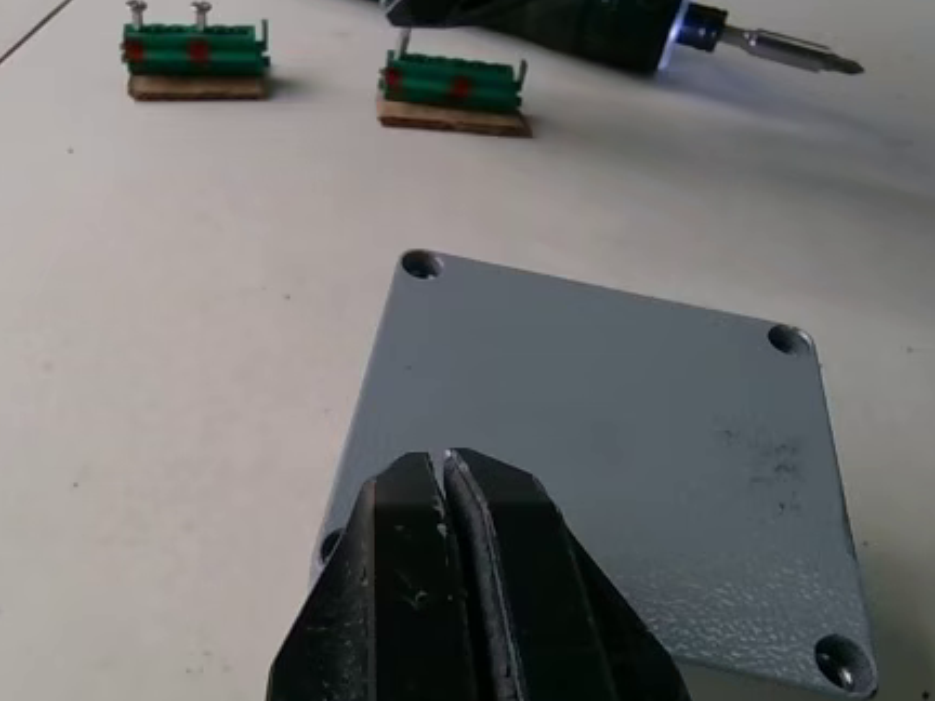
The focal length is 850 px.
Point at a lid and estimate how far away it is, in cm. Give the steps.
Position in the image: (620, 468)
Opposite edges: (359, 400), (846, 521)
Size in the image = sqrt((846 - 359)^2 + (521 - 400)^2) = 502 px
Real size: about 7.5 cm
Depth = focal length * real size / size in the image = 850 * 7.5 / 502 = 12.7 cm
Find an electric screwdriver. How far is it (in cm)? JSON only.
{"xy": [609, 29], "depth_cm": 30.2}
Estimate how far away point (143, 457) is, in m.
0.189
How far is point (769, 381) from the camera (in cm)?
14.3
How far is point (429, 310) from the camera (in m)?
0.149
